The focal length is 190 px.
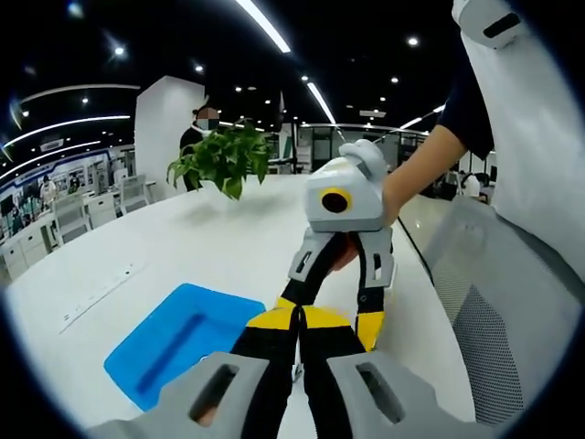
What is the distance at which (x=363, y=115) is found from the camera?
4924 millimetres

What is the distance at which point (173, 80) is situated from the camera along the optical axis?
6.985ft

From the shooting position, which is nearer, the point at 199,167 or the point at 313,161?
the point at 199,167

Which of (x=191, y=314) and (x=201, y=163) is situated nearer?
(x=191, y=314)

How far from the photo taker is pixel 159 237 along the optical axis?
0.470 m

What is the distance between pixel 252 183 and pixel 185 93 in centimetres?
282.6

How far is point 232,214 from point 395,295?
1.901 ft

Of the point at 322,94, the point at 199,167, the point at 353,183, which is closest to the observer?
the point at 353,183

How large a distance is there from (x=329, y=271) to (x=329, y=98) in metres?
5.318

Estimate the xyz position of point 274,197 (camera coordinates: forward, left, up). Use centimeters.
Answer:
(91.9, 10.4, 11.0)

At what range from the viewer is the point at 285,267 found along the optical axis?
35.4 cm

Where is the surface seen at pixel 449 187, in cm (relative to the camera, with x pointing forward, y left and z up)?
(379.0, -395.9, 83.2)

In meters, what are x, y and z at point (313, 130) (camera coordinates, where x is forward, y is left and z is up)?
(5.250, -0.494, 2.646)

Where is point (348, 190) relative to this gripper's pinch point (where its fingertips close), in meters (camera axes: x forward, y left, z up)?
(0.040, -0.040, 0.083)

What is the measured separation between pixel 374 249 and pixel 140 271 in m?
0.434

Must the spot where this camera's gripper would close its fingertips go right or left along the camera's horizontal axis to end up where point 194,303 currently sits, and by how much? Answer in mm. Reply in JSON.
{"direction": "left", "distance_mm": 139}

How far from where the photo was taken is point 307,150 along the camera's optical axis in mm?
5430

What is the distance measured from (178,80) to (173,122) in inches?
32.46

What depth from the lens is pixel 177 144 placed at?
8.683 feet

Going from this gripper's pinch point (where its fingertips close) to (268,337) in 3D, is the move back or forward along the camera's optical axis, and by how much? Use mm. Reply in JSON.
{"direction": "back", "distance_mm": 42}

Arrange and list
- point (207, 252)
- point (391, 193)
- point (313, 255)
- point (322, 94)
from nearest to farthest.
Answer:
point (313, 255)
point (391, 193)
point (207, 252)
point (322, 94)

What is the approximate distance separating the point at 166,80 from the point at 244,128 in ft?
10.119

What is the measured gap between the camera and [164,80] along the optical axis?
198.2 cm

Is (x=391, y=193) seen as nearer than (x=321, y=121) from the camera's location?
Yes

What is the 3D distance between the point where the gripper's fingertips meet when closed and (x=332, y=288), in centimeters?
19.0

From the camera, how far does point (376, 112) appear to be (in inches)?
185.16

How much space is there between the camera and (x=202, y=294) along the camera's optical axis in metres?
0.208
